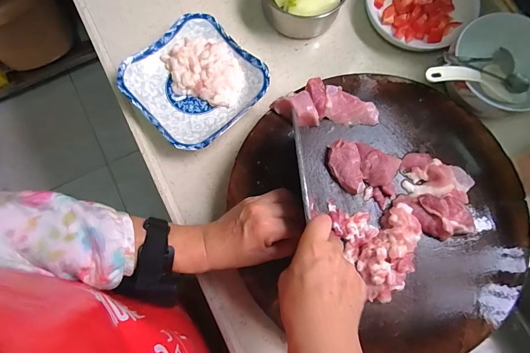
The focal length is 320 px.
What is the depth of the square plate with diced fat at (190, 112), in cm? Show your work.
Edges: (156, 41), (236, 123)
True size ≈ 17.3 cm
Size in pixels = √((236 − 156)² + (123 − 41)²) = 115 px
Distance from the camera = focal length × true size / size in pixels = 320 × 17.3 / 115 = 48.1 cm
